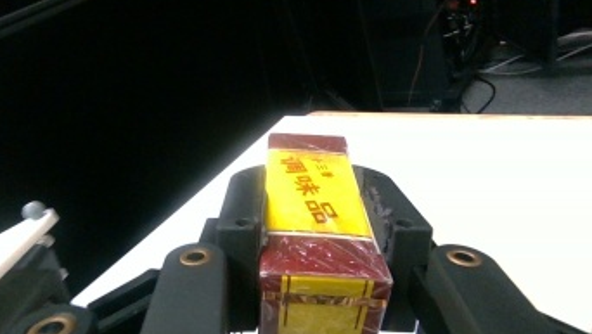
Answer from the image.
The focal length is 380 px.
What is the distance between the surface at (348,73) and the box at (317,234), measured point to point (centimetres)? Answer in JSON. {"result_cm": 185.5}
